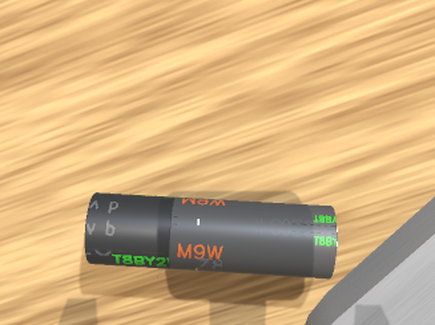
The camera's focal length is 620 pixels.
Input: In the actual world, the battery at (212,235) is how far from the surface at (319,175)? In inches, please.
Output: 1.5 inches.
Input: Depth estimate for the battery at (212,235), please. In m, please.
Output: 0.171 meters.
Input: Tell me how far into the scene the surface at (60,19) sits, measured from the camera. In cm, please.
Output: 17.2 centimeters.
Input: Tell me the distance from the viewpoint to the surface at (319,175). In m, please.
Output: 0.185 meters.
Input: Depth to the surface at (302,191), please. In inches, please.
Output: 7.4 inches.
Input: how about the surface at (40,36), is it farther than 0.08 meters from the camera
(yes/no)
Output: Yes.
